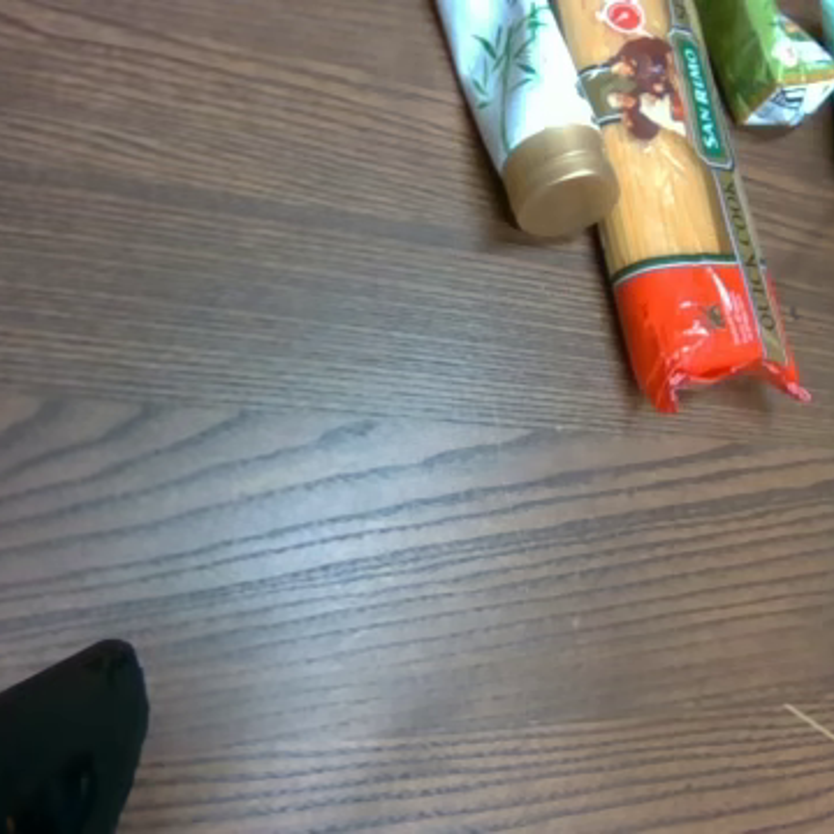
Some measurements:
**How far sideways, vertically and forward or back is the green pack at x=774, y=68 from the tool tip in inches?**
right: 5, up: 3 and forward: 14

